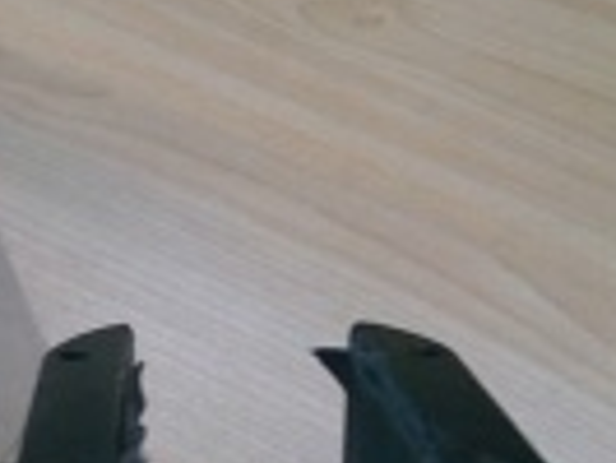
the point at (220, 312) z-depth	27 centimetres
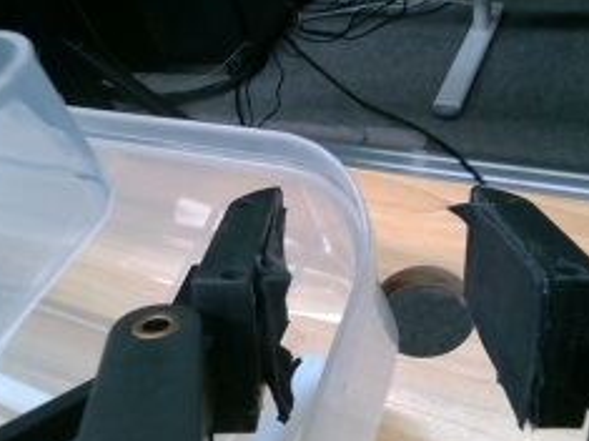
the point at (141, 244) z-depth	32 centimetres
